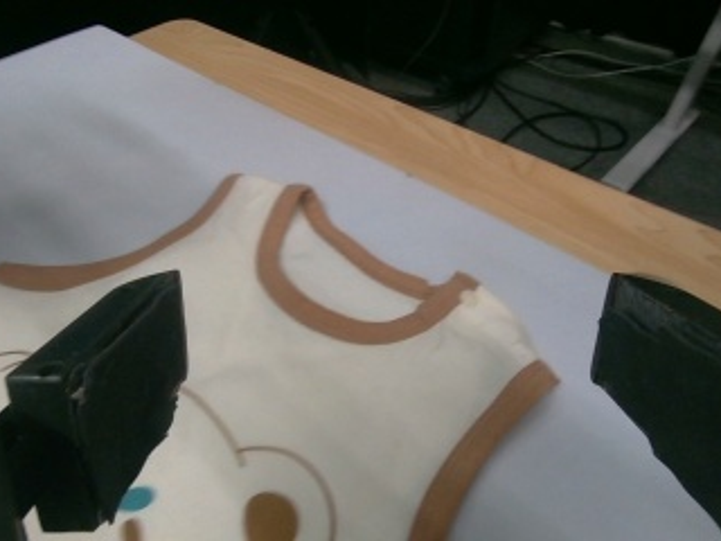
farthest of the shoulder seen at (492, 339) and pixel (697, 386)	the shoulder seen at (492, 339)
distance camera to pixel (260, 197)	28.7 cm
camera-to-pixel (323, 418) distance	20.0 cm
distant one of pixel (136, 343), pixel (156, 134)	pixel (156, 134)
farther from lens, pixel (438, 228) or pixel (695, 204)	pixel (695, 204)
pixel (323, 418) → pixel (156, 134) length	25.7 cm
